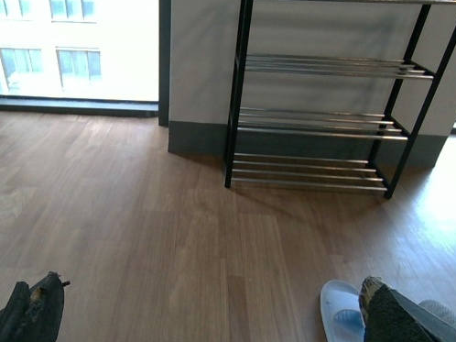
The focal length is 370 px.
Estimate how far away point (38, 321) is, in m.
0.083
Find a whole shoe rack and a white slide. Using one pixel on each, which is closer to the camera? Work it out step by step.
Whole shoe rack: pixel (362, 175), depth ≈ 118.0 cm
White slide: pixel (339, 297), depth ≈ 71.8 cm
Compare the depths: 71.8 < 118.0
Closer: white slide
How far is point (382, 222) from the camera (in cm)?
95.2
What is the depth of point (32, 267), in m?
0.796
